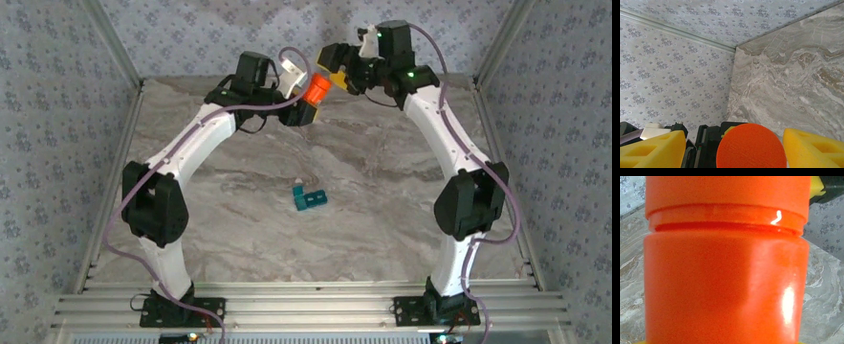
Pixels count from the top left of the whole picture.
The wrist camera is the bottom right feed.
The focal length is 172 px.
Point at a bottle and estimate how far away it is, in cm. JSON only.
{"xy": [725, 307], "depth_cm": 4.8}
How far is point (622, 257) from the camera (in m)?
0.378
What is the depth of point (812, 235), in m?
0.623
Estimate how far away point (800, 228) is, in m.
0.056
